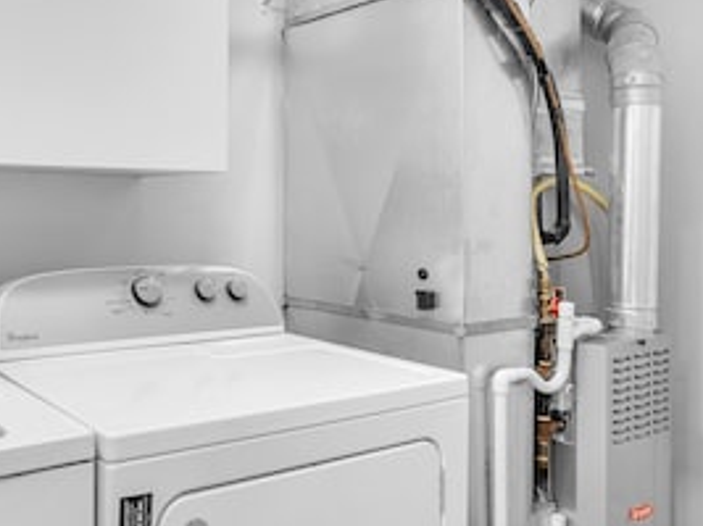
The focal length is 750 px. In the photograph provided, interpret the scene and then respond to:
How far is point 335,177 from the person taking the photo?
2.22 m

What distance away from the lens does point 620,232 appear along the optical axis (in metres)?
2.45

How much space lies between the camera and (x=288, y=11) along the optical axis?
2350 millimetres

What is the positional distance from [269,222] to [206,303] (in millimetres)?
593

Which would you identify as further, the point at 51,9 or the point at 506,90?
the point at 506,90

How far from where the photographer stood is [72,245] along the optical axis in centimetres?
191

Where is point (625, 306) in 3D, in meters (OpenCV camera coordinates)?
(0.75, 0.11, 2.44)

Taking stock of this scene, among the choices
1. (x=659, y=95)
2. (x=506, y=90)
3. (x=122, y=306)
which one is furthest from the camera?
(x=659, y=95)

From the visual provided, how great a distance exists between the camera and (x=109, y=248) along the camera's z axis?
1.98m

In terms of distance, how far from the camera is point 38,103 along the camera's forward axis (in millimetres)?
1426

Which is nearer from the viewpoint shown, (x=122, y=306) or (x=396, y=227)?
(x=122, y=306)

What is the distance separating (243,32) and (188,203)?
1.89 feet

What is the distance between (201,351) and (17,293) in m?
0.46

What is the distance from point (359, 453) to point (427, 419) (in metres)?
0.20

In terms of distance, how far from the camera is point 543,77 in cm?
208

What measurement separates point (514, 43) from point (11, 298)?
140cm

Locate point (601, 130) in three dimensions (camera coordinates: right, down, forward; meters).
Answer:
(0.81, -0.47, 2.81)

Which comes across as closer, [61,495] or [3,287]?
[61,495]

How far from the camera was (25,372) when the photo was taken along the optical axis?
1440 millimetres

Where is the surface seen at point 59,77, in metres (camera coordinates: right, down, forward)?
(-0.61, -0.39, 1.45)

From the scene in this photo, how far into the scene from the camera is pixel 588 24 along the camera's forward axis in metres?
2.61

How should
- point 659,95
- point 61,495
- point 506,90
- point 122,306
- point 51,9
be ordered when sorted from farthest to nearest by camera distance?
point 659,95 → point 506,90 → point 122,306 → point 51,9 → point 61,495

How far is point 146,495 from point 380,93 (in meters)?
1.32
